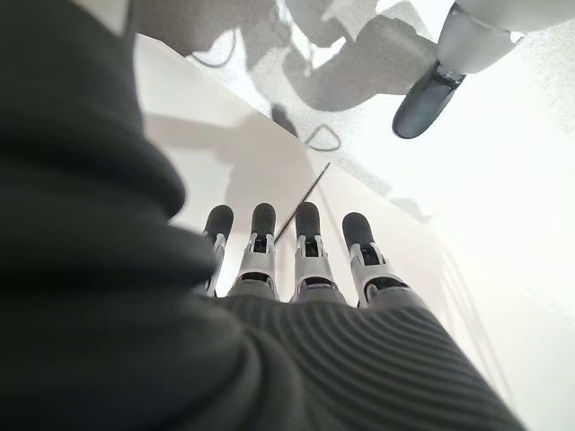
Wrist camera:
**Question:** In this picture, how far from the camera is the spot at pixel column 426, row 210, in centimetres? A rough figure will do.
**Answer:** About 54 centimetres.

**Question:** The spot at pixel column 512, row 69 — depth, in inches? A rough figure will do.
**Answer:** About 17 inches.

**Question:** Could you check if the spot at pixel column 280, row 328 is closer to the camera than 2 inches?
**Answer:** No.

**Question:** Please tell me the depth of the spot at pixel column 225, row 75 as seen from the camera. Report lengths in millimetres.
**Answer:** About 569 millimetres.

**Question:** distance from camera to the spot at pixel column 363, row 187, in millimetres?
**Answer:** About 440 millimetres.

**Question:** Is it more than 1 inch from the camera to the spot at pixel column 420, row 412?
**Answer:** Yes.

